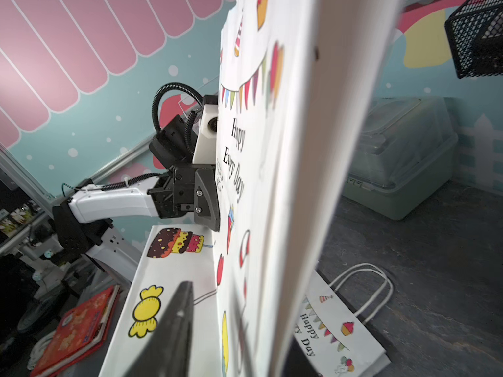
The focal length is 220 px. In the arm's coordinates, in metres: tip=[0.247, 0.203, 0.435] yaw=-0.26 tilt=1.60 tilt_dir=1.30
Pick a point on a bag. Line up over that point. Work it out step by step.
Bag: pixel (341, 348)
Where the gripper would land: (233, 314)
Gap right in the picture ≈ 0.028 m
Gap up in the picture ≈ 0.173 m, after correcting for the viewing angle (in raw pixels, the point is below the landing spot)
Picture right, in the arm's axes = (cos(yaw), sin(yaw)) = (cos(-0.26), sin(-0.26)) = (0.966, -0.257)
Picture up, in the arm's axes = (-sin(yaw), cos(yaw)) = (0.257, 0.966)
Move = gap right × picture right + gap up × picture up = 0.028 × (0.966, -0.257) + 0.173 × (0.257, 0.966) = (0.072, 0.160) m
Target = tip + move = (0.247, 0.203) + (0.072, 0.160) = (0.319, 0.363) m
Length of the move = √(0.072² + 0.160²) = 0.175 m
Lined up to begin with (within 0.02 m)? 0.175 ≥ 0.02, so no
